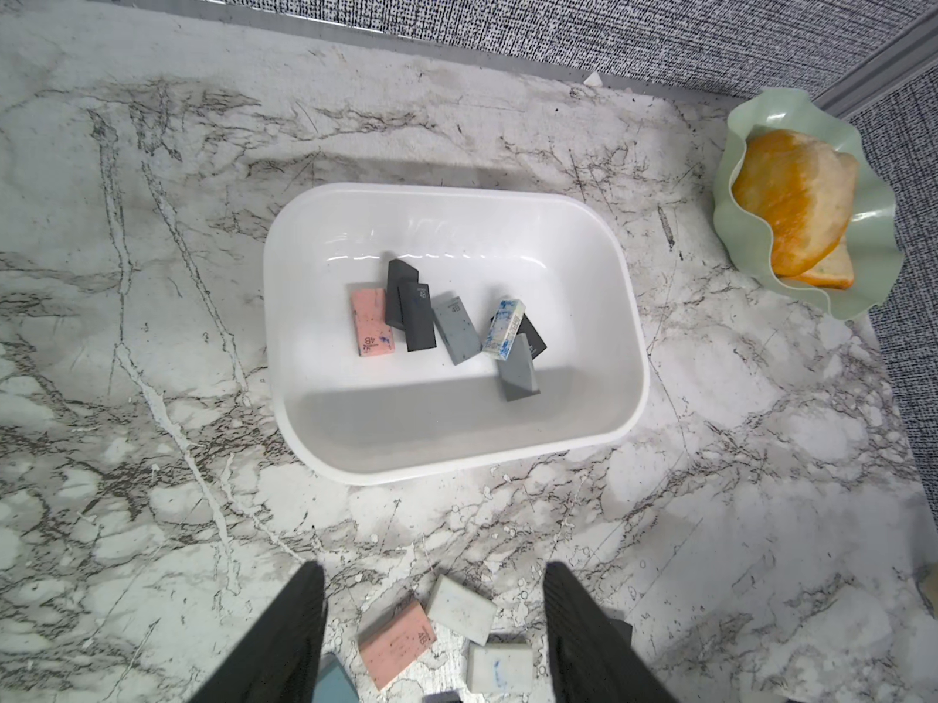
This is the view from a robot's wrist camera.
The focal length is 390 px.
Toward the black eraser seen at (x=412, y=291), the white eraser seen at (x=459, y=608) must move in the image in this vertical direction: up.
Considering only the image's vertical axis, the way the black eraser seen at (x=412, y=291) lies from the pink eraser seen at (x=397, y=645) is up.
